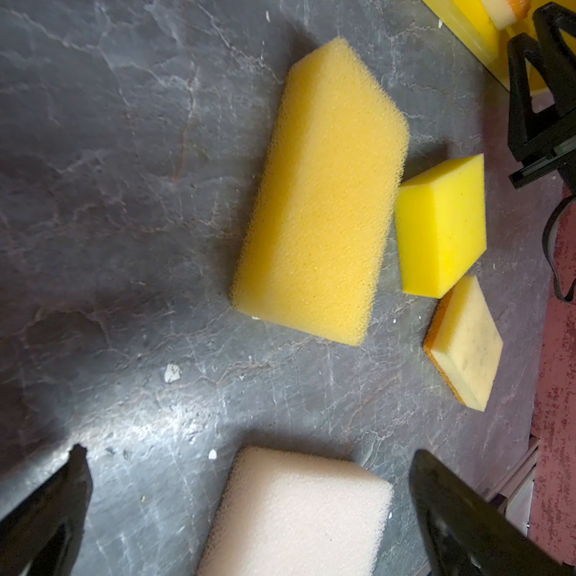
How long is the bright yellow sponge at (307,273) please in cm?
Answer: roughly 11.2 cm
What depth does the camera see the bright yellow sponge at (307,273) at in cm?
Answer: roughly 13.4 cm
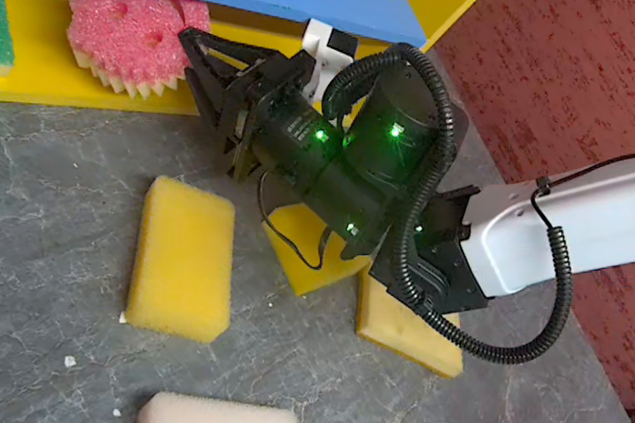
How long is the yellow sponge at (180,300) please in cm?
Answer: roughly 11.1 cm
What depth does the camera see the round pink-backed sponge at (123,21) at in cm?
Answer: roughly 51.6 cm
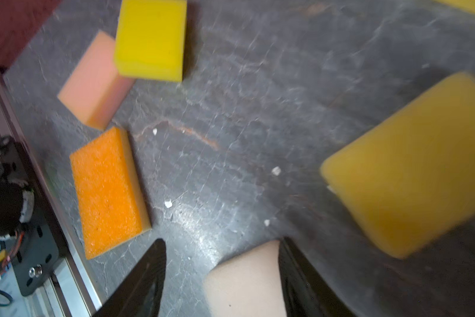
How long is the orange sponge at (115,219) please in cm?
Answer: roughly 11.4 cm
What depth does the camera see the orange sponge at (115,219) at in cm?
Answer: roughly 20.5 cm
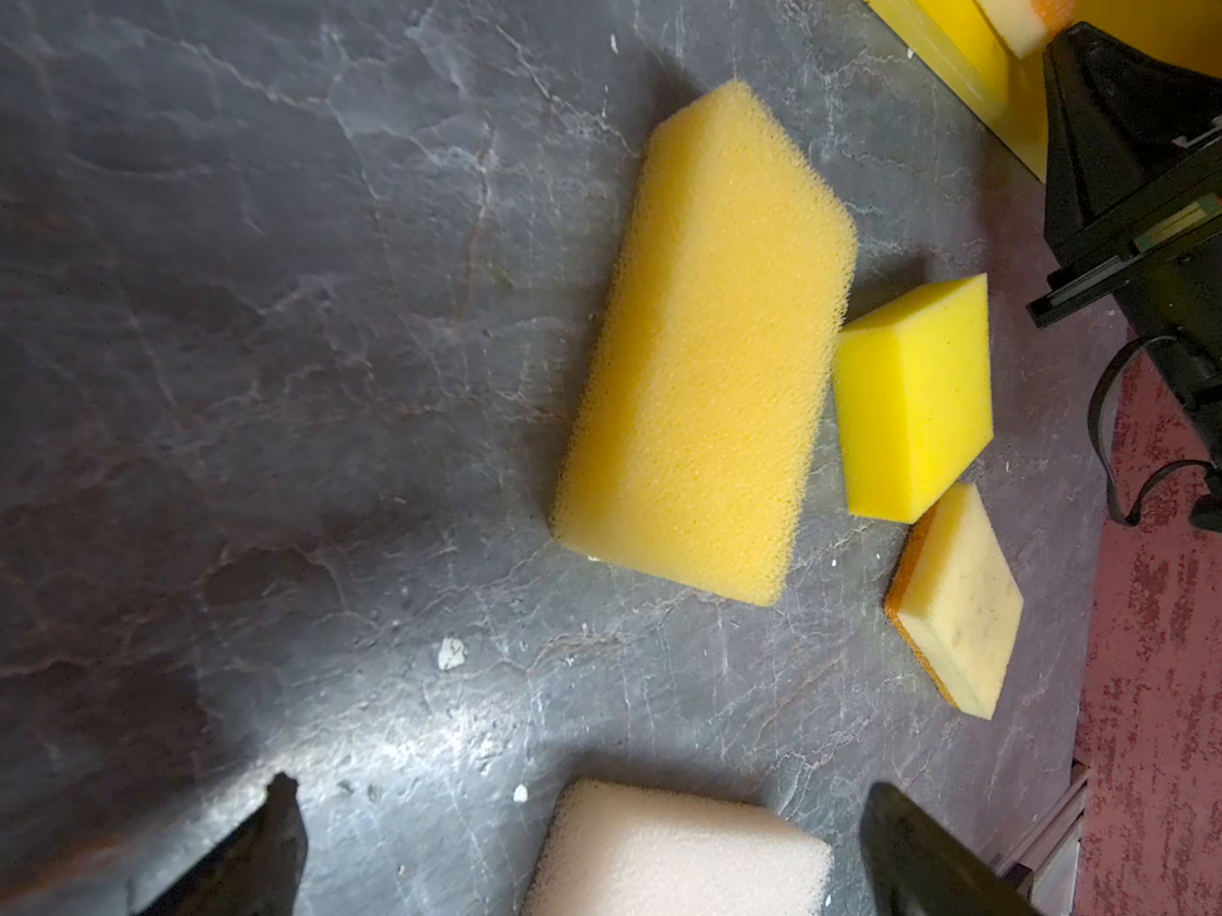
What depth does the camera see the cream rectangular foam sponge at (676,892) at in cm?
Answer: roughly 15.1 cm
